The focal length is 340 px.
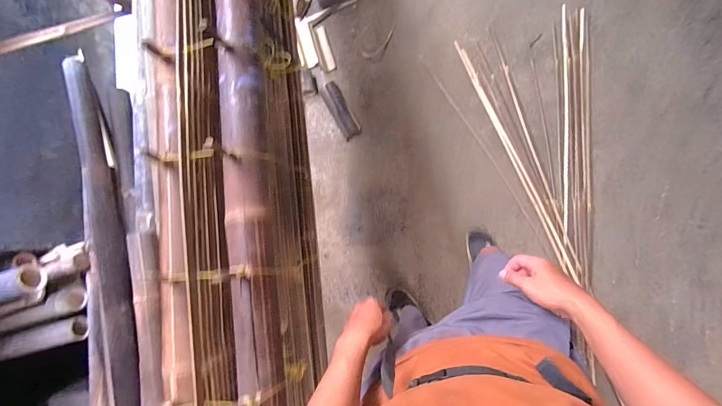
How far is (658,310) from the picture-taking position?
1.249 meters

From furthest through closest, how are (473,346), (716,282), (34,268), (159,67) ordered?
(716,282)
(34,268)
(159,67)
(473,346)

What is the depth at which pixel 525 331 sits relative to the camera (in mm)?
559

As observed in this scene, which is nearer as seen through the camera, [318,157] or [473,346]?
[473,346]

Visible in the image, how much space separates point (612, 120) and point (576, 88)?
0.188m

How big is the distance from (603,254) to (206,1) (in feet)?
4.916

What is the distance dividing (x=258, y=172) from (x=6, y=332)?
3.938 feet

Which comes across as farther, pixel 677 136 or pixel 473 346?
pixel 677 136

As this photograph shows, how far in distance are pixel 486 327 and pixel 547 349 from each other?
0.327ft

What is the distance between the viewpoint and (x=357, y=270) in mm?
1474

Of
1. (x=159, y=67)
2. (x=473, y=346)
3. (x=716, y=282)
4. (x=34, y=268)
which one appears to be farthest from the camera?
(x=716, y=282)

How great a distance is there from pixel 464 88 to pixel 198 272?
1.305 metres

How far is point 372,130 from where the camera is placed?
58.50 inches

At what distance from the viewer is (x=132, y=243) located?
3.263 ft

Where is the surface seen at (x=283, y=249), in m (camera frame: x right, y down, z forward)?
(-0.206, 0.124, 0.906)

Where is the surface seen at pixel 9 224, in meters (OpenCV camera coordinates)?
(-1.111, 0.068, 1.074)

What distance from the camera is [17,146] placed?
1.101 m

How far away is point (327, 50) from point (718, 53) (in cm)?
150.8

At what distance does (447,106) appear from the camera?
1457 millimetres

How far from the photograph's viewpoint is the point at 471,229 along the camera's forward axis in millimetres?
1397

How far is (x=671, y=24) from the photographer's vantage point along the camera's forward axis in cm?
134.8

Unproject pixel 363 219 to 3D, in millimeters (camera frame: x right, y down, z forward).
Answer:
(11, 72, 1471)

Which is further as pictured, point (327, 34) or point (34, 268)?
point (327, 34)
